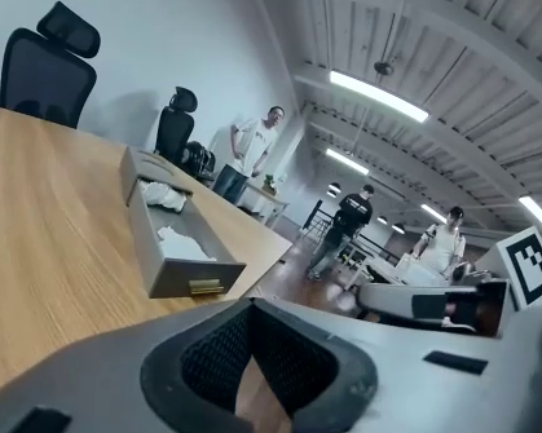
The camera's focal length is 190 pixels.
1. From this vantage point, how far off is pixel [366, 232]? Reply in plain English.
Seen from the camera, pixel [366, 232] lies at a depth of 5.37 m.
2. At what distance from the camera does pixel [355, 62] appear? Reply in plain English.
The z-distance from the camera to pixel [355, 62] is 2.25 m.
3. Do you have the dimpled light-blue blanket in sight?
No
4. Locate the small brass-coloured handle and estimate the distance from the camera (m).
[205, 287], 0.21 m
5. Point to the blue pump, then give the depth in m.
This image doesn't seem to have a blue pump in it.
